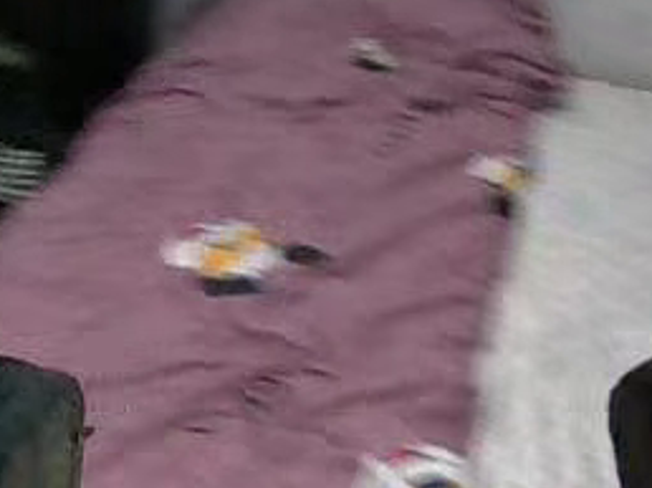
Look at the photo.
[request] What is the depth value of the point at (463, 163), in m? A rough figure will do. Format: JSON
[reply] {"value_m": 1.05}
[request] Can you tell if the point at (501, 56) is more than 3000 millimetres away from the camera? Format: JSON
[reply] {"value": false}
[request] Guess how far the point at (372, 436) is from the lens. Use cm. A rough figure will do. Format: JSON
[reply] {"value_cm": 68}
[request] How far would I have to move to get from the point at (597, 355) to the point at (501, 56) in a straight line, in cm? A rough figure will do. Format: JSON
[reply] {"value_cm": 53}
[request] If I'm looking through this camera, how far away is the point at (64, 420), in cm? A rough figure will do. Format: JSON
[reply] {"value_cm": 9}
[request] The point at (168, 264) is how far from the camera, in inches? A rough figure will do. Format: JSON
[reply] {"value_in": 33}
